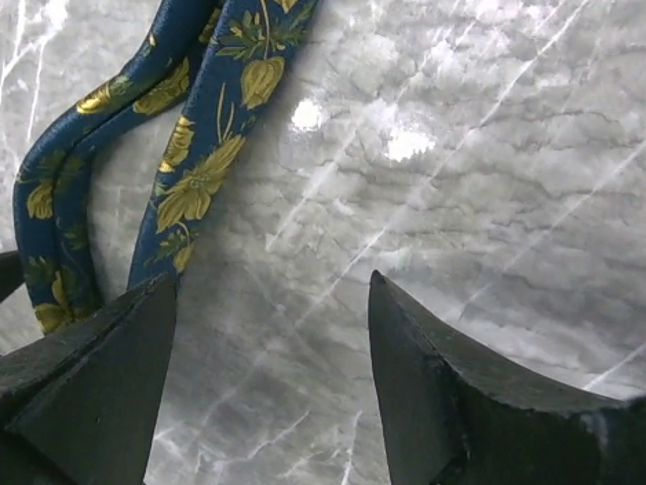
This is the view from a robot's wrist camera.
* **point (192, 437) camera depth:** 28.5 centimeters
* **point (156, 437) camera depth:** 30.4 centimeters
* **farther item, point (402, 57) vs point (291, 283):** point (291, 283)
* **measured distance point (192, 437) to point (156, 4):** 21.2 centimeters
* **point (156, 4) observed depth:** 20.3 centimeters
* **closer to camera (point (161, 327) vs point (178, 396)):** point (161, 327)
